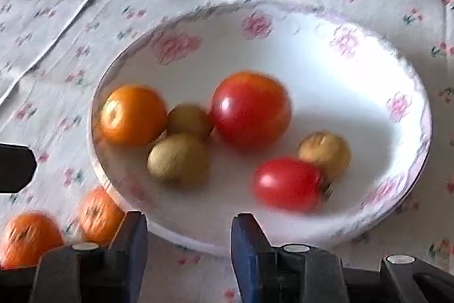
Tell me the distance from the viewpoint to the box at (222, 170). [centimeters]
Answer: No box visible
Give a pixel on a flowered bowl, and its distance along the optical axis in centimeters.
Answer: (411, 78), 25.0 centimeters
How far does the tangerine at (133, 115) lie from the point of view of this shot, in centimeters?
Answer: 24.0
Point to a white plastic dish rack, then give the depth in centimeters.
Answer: Not in view
